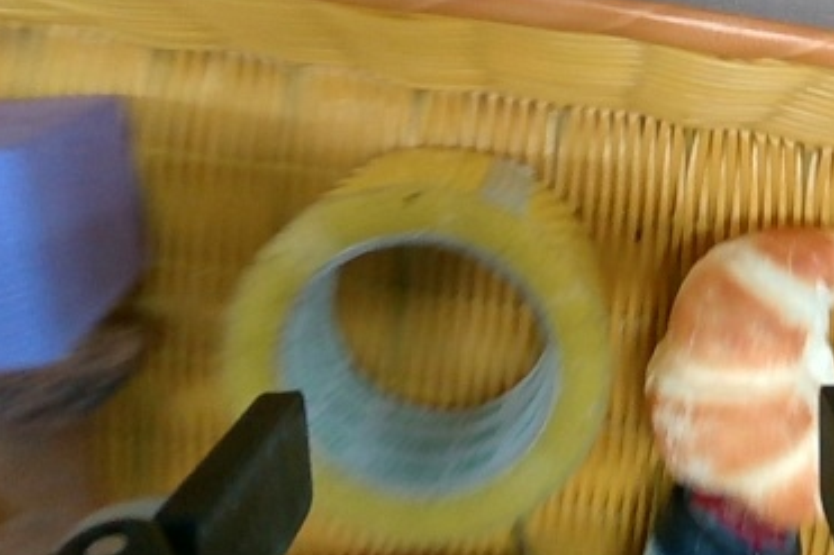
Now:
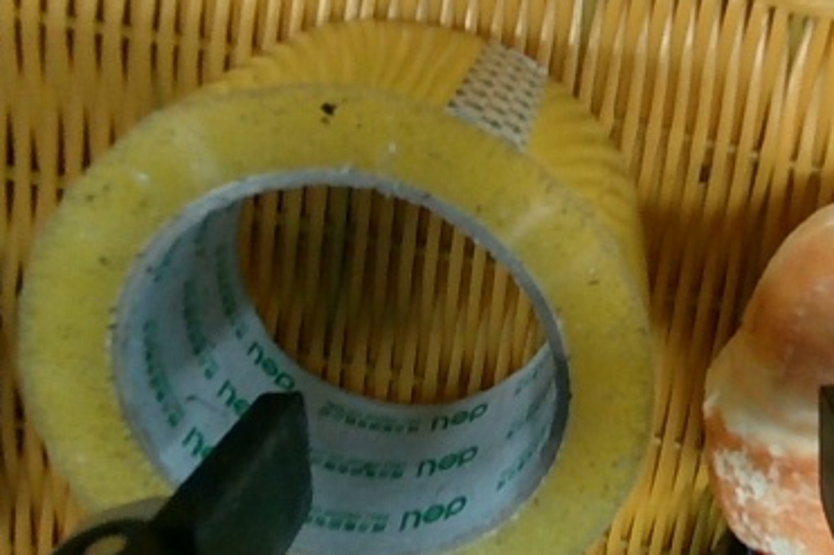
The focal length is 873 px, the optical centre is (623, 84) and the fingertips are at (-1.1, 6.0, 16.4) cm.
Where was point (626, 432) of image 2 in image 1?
[593, 388]
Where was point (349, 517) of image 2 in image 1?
[417, 472]
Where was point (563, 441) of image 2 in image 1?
[555, 399]
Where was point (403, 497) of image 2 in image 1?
[451, 459]
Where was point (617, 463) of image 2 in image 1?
[589, 413]
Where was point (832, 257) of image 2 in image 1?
[715, 275]
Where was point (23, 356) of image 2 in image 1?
[232, 359]
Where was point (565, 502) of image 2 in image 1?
[557, 442]
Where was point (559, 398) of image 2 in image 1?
[551, 372]
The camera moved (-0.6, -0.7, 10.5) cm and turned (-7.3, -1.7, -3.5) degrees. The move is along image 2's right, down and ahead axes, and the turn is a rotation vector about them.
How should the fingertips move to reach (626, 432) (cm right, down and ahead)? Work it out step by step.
In image 1: (593, 388)
Lens distortion: small
Without the rotation = (593, 388) rotated by (7.3, 1.7, 3.5) degrees = (605, 266)
Disparity in y = 266 - 432 = -166 px
Pixels from centre = 266 - 84 = 182 px
Depth = (focal length × move down - pixels from centre × move ahead) / disparity = (873 × (-0.7) - 182 × 10.5) / (-166) = (-611.1 - 1911) / (-166) = -2522.1 / (-166) = 15.2 cm
Right of the camera = (x - centre x) × depth / focal length = (626 - 623) × 15.2 / 873 = 0.1 cm
Down from the camera = (y - centre y) × depth / focal length = (432 - 84) × 15.2 / 873 = 6.1 cm
Offset = (right, down, depth) - fingertips = (0.1, 6.1, 15.2) - (-1.1, 6.0, 16.4) = (1.2, 0.1, -1.2) cm
If I closed now, would that point be between the fingertips? yes
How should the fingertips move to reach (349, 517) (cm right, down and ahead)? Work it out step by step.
In image 1: (417, 472)
Lens distortion: small
Without the rotation = (417, 472) rotated by (7.3, 1.7, 3.5) degrees = (434, 332)
Disparity in y = 332 - 517 = -185 px
Pixels from centre = 332 - 84 = 248 px
Depth = (focal length × move down - pixels from centre × move ahead) / disparity = (873 × (-0.7) - 248 × 10.5) / (-185) = (-611.1 - 2604) / (-185) = -3215.1 / (-185) = 17.4 cm
Right of the camera = (x - centre x) × depth / focal length = (349 - 623) × 17.4 / 873 = -5.5 cm
Down from the camera = (y - centre y) × depth / focal length = (517 - 84) × 17.4 / 873 = 8.6 cm
Offset = (right, down, depth) - fingertips = (-5.5, 8.6, 17.4) - (-1.1, 6.0, 16.4) = (-4.4, 2.6, 1.0) cm
If I closed now, would that point be between the fingertips? no
